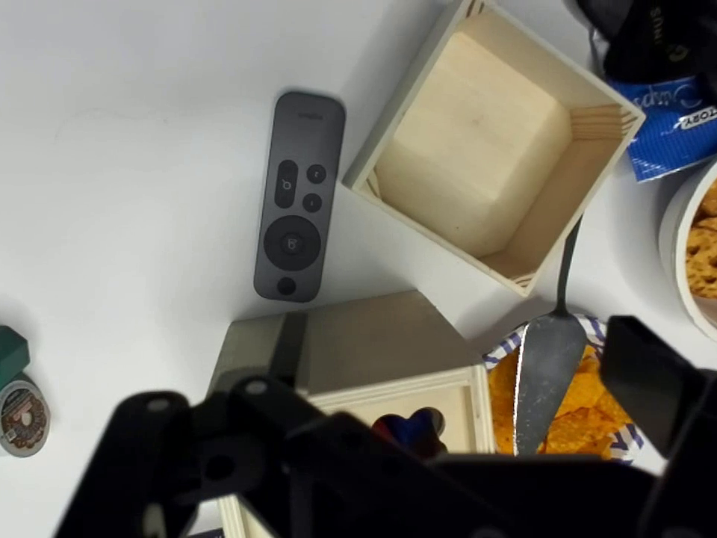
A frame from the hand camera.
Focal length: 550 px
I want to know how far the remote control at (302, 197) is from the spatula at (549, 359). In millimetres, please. 205
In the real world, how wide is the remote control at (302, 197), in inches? 1.9
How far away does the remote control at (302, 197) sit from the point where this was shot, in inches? 14.6
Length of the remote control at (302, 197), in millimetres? 142
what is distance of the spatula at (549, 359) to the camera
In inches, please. 15.1
